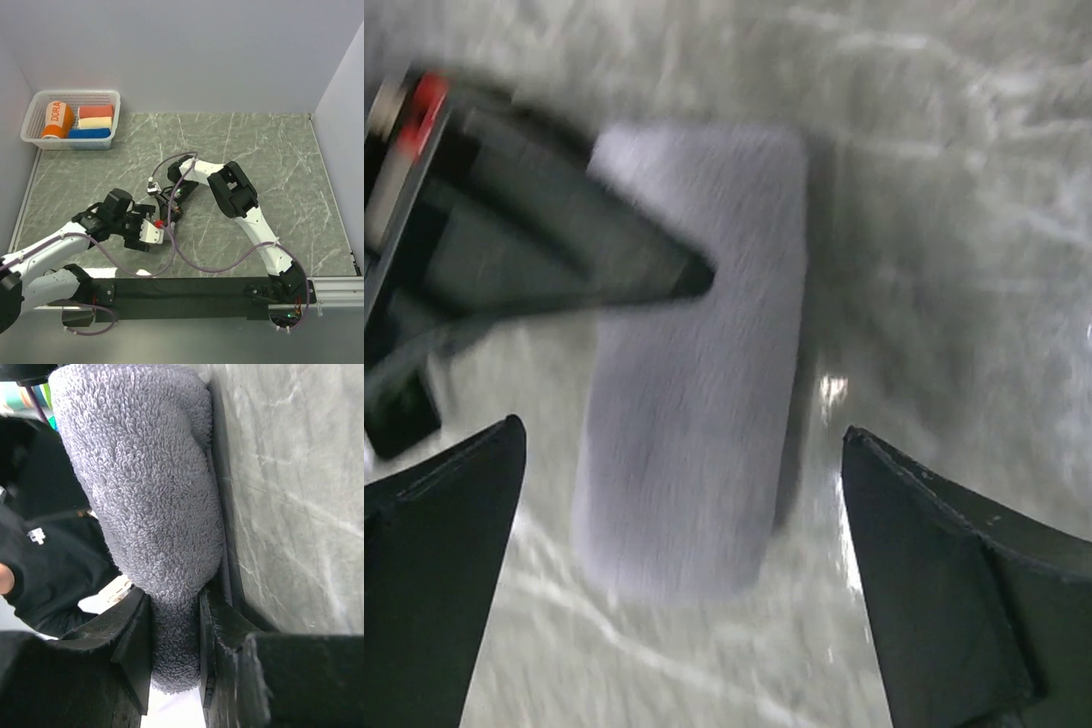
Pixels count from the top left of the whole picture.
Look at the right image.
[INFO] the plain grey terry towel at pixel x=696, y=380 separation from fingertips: 2.4 cm
